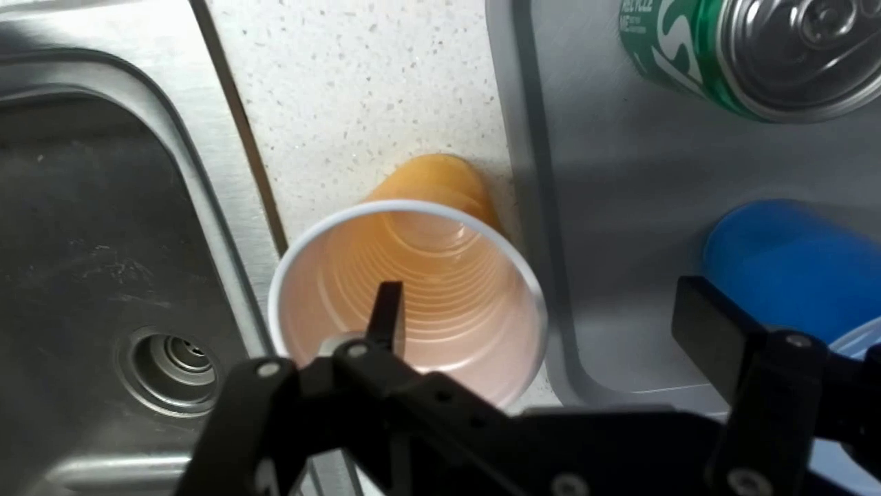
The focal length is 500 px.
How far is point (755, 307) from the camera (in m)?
0.204
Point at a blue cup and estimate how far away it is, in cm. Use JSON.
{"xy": [791, 254], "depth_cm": 20.3}
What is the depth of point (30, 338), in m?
0.503
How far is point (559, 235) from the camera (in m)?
0.272
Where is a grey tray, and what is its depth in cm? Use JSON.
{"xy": [606, 158], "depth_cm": 25.3}
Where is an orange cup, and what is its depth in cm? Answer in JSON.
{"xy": [455, 290], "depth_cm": 24.8}
